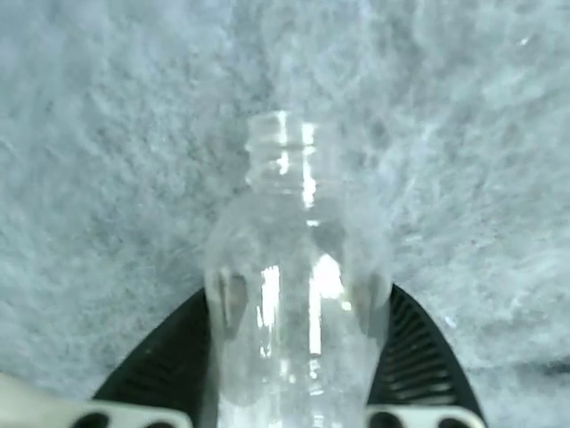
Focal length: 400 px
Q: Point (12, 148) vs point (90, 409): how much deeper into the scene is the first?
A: 2.3 inches
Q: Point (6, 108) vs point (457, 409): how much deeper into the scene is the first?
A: 1.7 inches
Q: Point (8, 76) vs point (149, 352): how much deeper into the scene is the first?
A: 0.9 inches
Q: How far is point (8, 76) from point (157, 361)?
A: 3.6 inches
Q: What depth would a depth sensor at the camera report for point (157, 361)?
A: 3.5 inches
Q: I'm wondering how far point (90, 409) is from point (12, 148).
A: 3.8 inches
